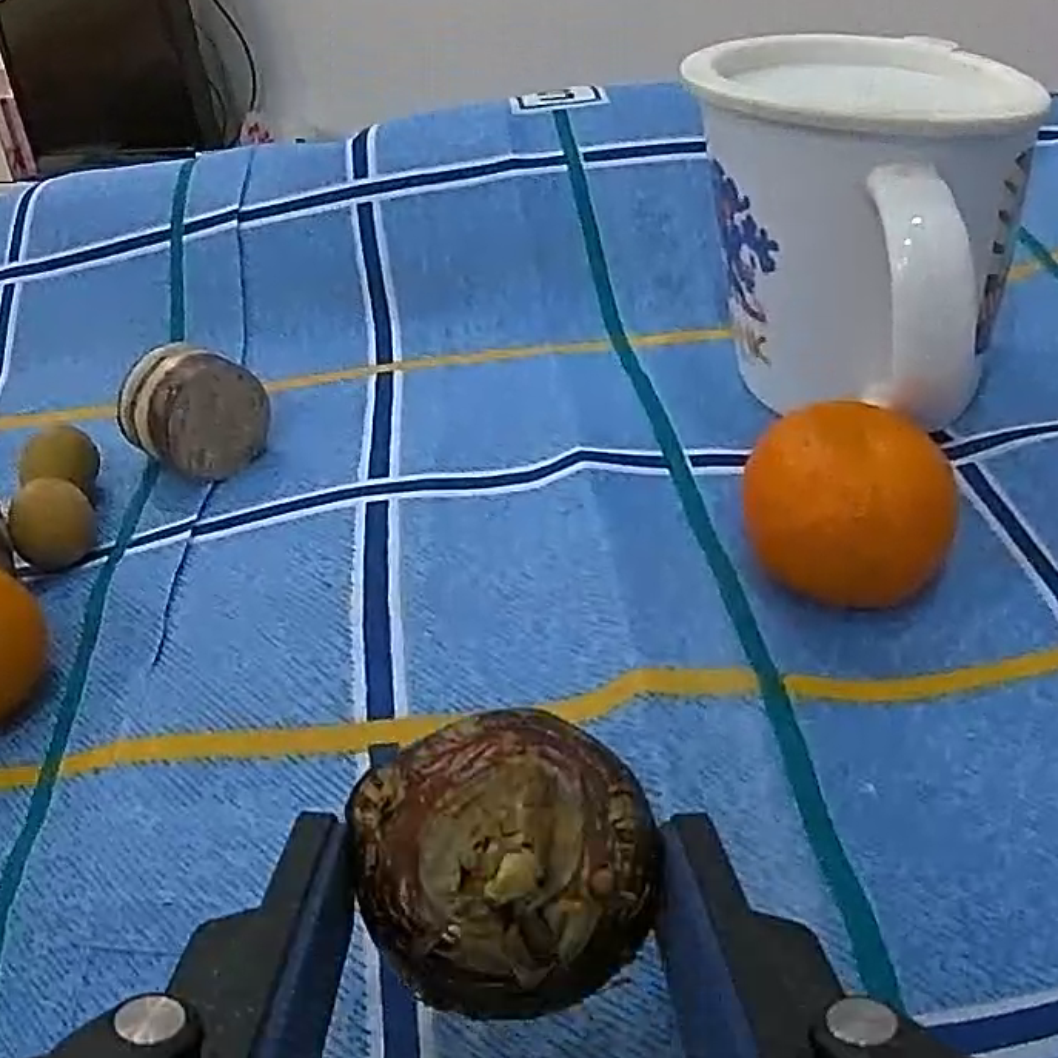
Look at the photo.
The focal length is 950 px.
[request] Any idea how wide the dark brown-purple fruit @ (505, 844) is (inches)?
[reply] Just about 1.5 inches.
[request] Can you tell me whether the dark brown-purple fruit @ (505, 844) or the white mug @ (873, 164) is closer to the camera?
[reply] Pretty sure it's the dark brown-purple fruit.
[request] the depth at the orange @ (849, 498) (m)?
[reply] Its depth is about 0.179 metres.
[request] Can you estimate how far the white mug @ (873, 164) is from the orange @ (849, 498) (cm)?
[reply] Best guess: 7.8 centimetres.
